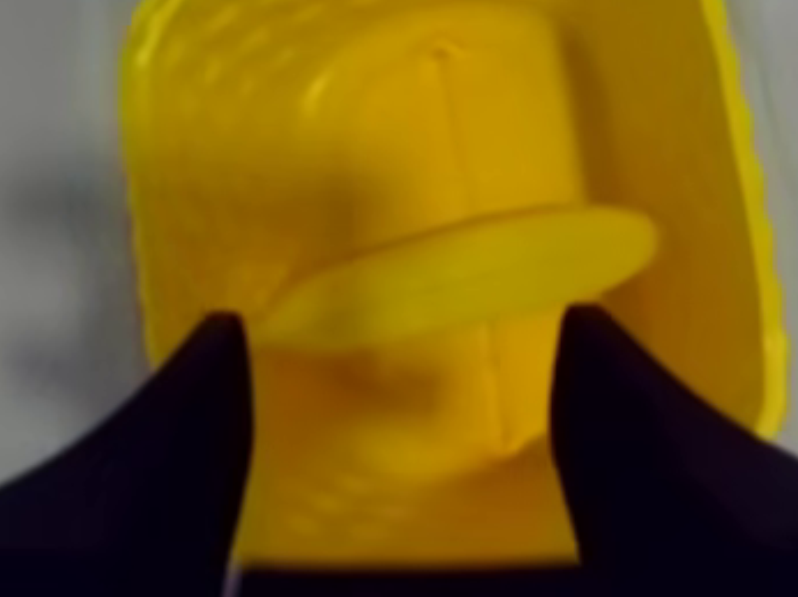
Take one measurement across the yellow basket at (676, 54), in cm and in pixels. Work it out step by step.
Actual size ≈ 18.5 cm
Opposite edges: (134, 252), (762, 174)
Size in the image = sqrt((762 - 134)^2 + (252 - 174)^2) = 633 px
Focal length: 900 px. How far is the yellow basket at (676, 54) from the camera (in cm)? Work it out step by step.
Distance = focal length * actual size / size in the image = 900 * 18.5 / 633 = 26.3 cm
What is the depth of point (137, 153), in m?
0.274
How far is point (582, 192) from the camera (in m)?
0.343
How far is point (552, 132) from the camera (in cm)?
35.0
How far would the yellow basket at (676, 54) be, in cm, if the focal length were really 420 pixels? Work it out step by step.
Distance = focal length * actual size / size in the image = 420 * 18.5 / 633 = 12.3 cm
